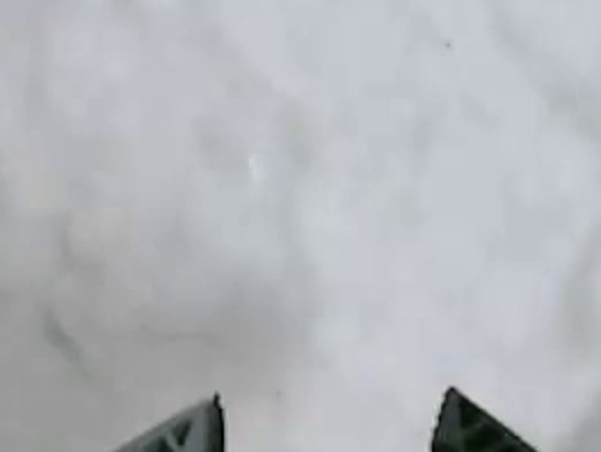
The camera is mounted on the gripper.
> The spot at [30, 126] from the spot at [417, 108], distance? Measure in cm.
5.8
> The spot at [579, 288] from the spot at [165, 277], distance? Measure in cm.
6.1
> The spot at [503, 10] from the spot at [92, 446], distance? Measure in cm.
8.9
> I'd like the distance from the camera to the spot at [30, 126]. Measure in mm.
155
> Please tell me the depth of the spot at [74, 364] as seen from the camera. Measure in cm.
15.6
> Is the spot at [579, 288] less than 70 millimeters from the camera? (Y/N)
N.
